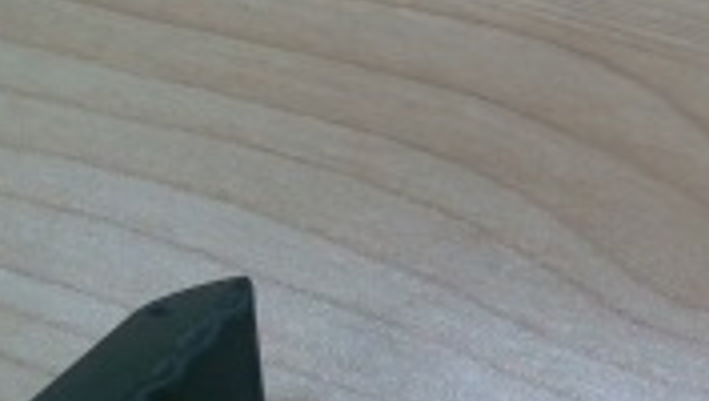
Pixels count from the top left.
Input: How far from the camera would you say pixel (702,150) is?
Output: 11.8cm
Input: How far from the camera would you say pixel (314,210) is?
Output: 12.4cm
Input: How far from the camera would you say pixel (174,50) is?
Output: 14.4cm
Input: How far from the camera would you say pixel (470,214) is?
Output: 11.9cm
